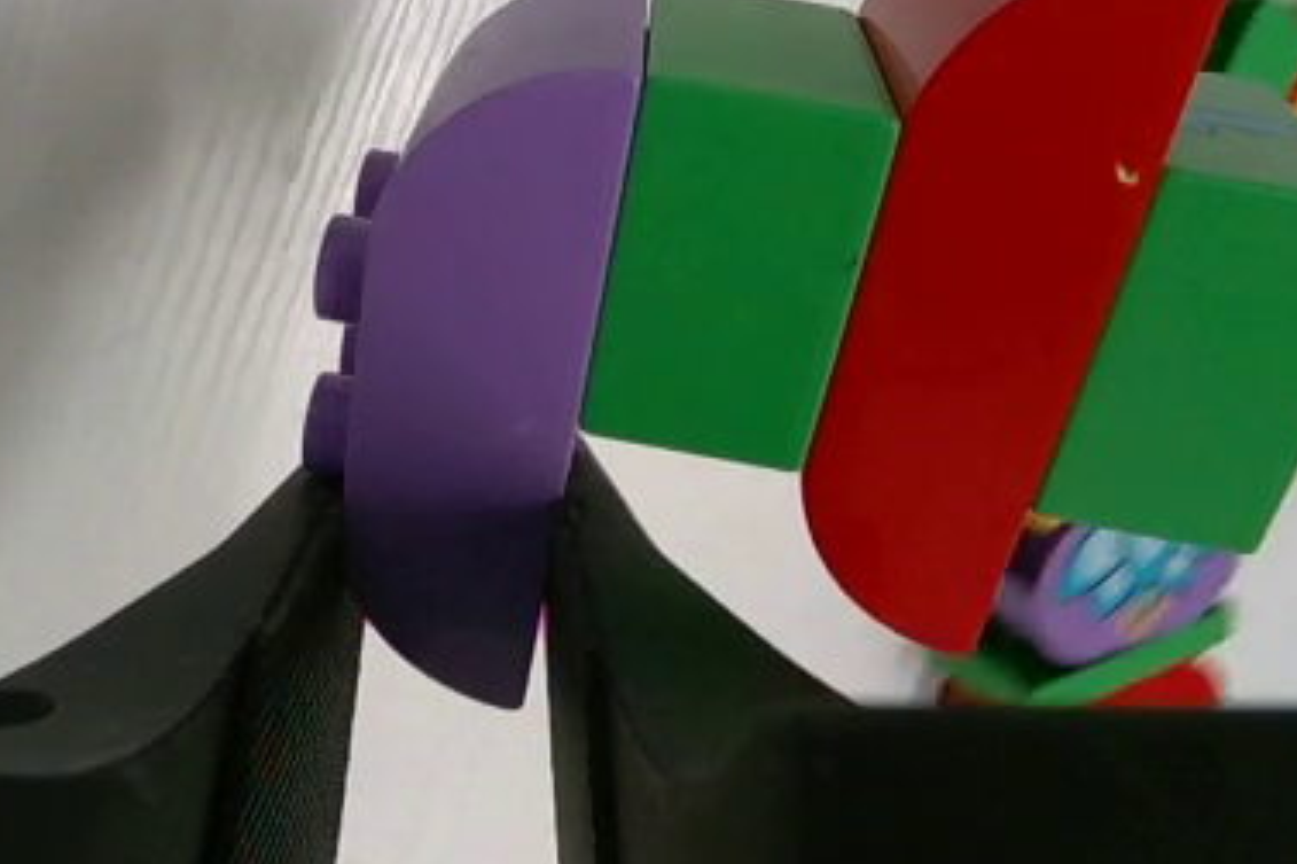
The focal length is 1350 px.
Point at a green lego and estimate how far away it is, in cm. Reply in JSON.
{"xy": [765, 139], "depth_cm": 10.1}
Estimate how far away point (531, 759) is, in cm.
27.8
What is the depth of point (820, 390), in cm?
10.8
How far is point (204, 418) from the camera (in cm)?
22.7
